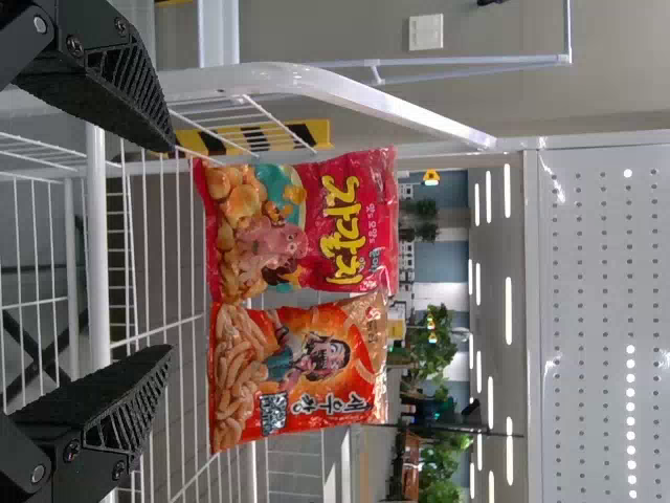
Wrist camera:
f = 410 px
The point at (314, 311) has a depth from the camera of 46.4 cm.
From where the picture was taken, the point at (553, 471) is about 46.3 cm away.
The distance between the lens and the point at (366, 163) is 46.4 cm.
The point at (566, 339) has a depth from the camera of 45.8 cm.
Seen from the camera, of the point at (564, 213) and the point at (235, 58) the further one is the point at (235, 58).
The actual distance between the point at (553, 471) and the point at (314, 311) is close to 32.7 cm.
